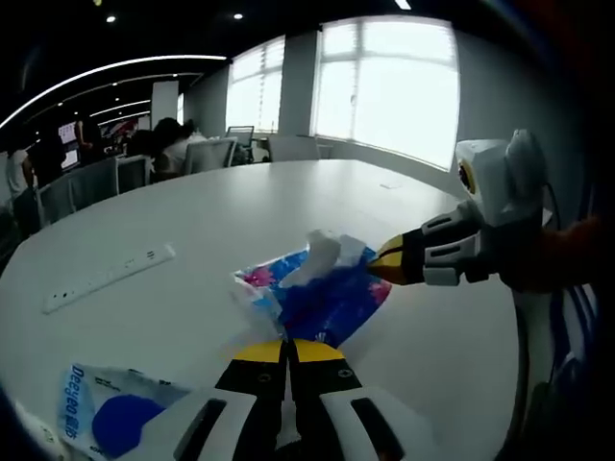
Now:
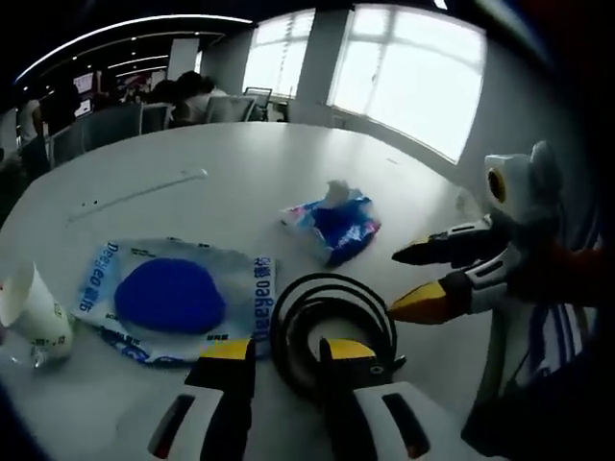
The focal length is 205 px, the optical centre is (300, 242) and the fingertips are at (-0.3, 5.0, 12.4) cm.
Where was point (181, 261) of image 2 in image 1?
[143, 402]
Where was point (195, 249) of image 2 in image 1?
[155, 386]
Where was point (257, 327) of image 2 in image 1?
out of view
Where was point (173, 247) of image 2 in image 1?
[134, 381]
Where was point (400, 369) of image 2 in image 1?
out of view
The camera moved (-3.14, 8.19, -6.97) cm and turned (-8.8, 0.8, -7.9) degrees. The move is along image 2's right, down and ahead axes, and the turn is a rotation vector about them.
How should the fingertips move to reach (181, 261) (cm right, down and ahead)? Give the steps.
Match in image 1: (143, 402)
Lens distortion: too large to triangulate
Depth ≈ 17.9 cm
Right of the camera ≈ -12.0 cm
Down from the camera ≈ 1.9 cm
Offset = (right, down, depth) - fingertips = (-12.0, 1.9, 17.9) - (-0.3, 5.0, 12.4) = (-11.7, -3.1, 5.5) cm
Between the fingers? no
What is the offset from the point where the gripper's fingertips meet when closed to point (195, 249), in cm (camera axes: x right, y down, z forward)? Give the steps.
Match in image 1: (155, 386)
Lens distortion: too large to triangulate
Depth ≈ 19.5 cm
Right of the camera ≈ -11.1 cm
Down from the camera ≈ 0.7 cm
Offset = (right, down, depth) - fingertips = (-11.1, 0.7, 19.5) - (-0.3, 5.0, 12.4) = (-10.8, -4.3, 7.1) cm
Between the fingers? no
